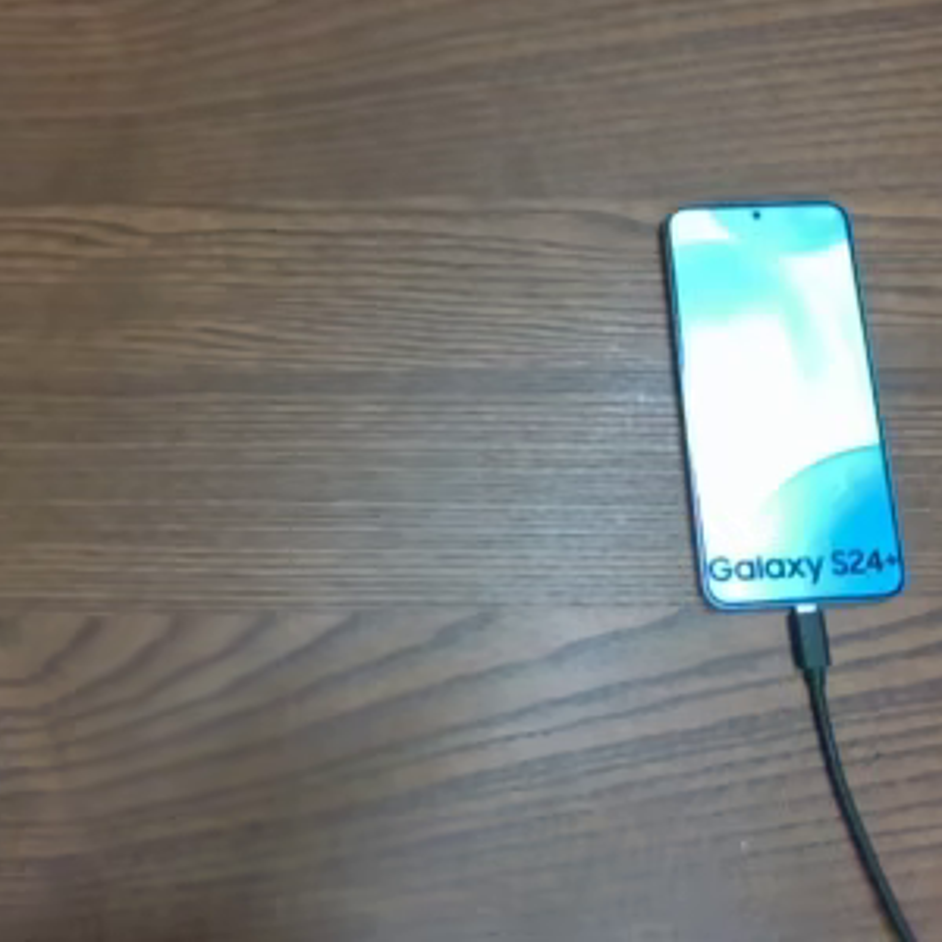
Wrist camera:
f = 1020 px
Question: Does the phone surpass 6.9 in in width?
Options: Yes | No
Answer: No

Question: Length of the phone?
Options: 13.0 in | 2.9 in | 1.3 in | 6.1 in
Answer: 6.1 in

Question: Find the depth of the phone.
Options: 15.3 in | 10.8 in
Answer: 15.3 in

